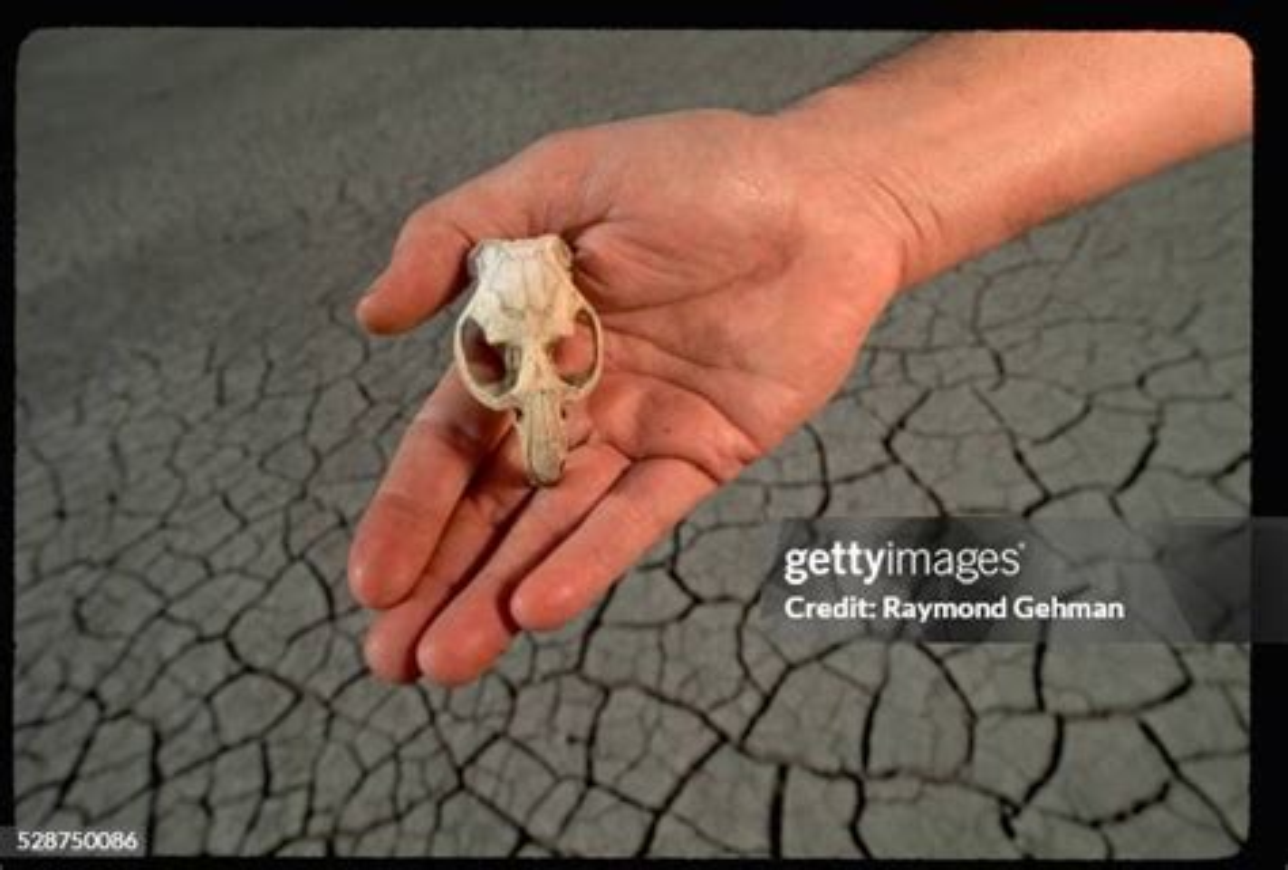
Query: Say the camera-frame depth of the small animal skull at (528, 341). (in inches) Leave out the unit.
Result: 13.1
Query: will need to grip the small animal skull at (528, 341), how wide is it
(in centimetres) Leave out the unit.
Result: 3.6
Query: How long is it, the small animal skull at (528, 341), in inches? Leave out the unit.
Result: 2.4
